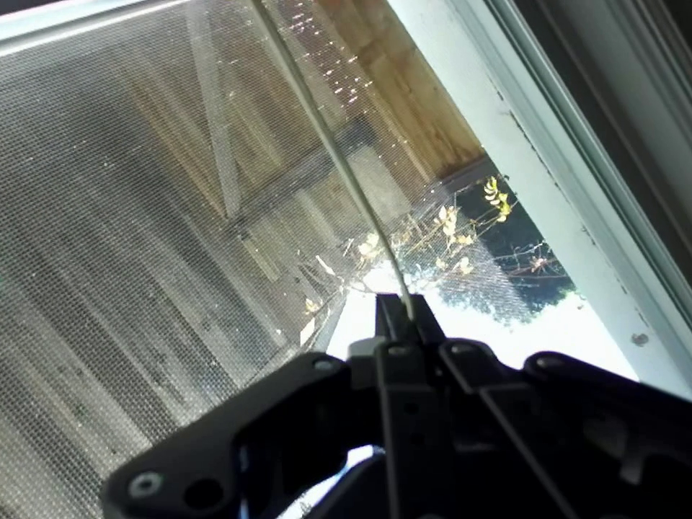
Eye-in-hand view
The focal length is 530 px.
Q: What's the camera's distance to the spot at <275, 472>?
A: Around 10.3 cm.
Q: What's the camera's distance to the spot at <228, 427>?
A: Around 9.7 cm.
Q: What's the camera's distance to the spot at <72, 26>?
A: Around 19.7 cm.
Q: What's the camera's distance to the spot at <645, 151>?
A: Around 43.1 cm.
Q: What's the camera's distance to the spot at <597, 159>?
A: Around 41.3 cm.
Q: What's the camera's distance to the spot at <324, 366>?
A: Around 11.8 cm.
